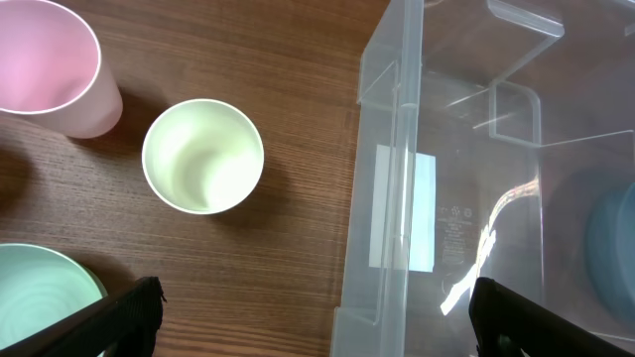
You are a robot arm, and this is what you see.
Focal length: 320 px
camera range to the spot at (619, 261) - 0.353 metres
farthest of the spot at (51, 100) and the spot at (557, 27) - the spot at (557, 27)
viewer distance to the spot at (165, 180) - 0.234 metres
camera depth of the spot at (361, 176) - 0.302 metres
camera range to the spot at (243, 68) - 0.317 metres
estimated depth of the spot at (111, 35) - 0.291 metres
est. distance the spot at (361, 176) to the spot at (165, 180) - 0.167 metres
